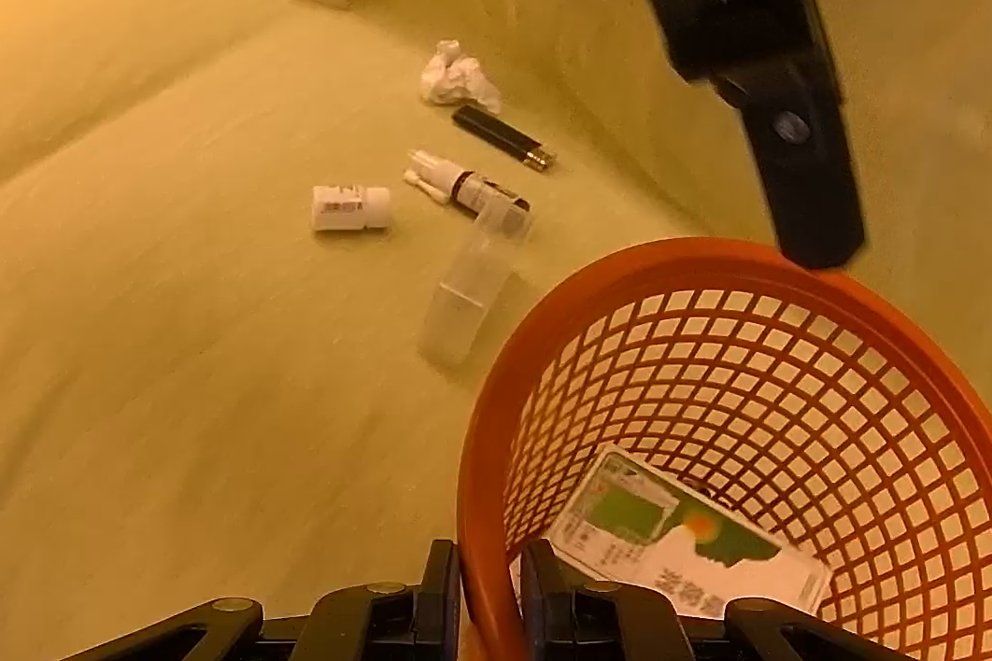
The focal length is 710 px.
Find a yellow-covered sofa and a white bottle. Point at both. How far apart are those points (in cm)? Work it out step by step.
Yellow-covered sofa: pixel (70, 302), depth ~ 35.8 cm
White bottle: pixel (351, 206), depth ~ 40.3 cm
Offset across the image ~ 16.9 cm
Depth offset = 40.3 - 35.8 = 4.5 cm
Total distance = sqrt(offset across the image**2 + depth offset**2) = sqrt(16.9**2 + 4.5**2) = 17.5 cm
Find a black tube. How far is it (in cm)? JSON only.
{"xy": [500, 136], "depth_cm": 48.9}
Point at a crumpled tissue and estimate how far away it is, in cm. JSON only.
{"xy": [457, 76], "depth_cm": 49.0}
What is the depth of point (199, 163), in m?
0.44
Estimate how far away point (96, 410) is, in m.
0.33
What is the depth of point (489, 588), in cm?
12.4
